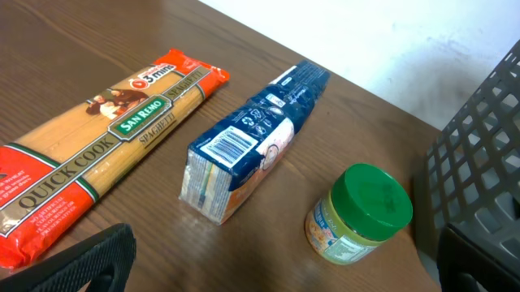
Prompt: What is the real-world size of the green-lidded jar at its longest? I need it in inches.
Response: 3.9 inches.

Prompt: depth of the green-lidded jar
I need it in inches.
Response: 8.5 inches.

